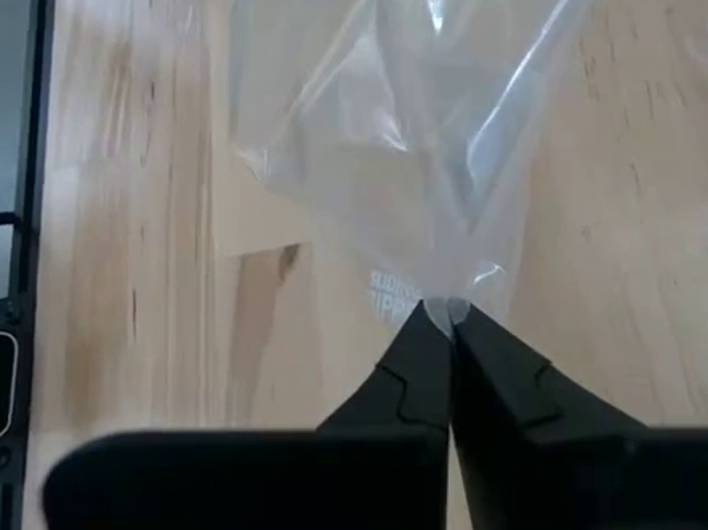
Which one, up or down in the camera frame, makes the tool point straight at the wrapper seen at column 409, row 114? It may not be in the frame, in which case answer "none".
Up

